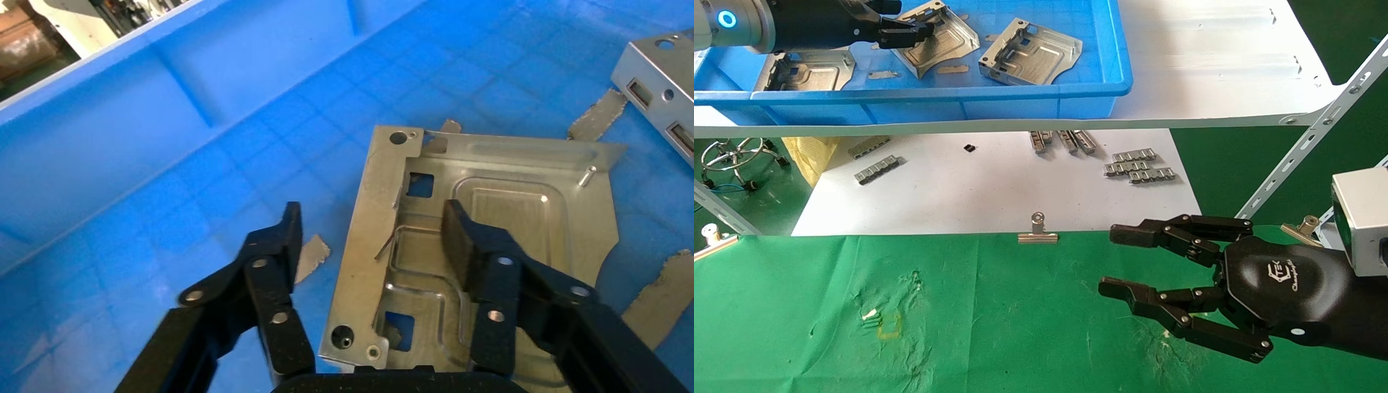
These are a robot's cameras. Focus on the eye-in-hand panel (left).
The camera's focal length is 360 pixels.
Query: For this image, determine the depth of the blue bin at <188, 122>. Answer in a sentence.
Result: It's roughly 21.2 centimeters from the lens.
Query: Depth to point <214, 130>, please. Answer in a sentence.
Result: It's about 22.5 centimeters away.
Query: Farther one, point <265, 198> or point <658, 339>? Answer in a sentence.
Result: Point <265, 198> is further away.
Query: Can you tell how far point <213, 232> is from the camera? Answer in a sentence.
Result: I'd estimate 19.1 centimeters.
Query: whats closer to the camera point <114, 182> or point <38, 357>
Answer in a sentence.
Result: Point <38, 357> is in front.
